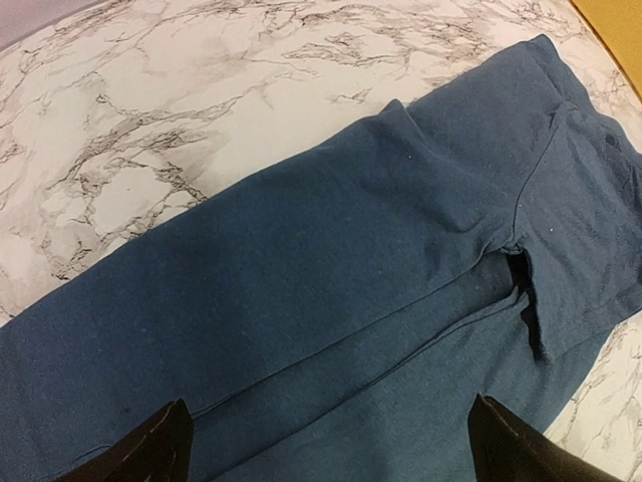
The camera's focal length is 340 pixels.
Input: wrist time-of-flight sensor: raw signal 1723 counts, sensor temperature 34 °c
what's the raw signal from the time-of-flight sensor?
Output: 1723 counts
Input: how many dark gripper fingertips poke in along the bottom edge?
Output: there are two of them.
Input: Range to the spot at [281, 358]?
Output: 17.7 centimetres
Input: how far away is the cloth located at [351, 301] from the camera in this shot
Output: 19.0 centimetres
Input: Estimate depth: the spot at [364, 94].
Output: 23.4 centimetres
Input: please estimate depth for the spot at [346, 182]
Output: 20.4 centimetres
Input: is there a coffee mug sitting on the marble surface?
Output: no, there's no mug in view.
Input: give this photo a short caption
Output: rumpled blue fabric on a marbled surface
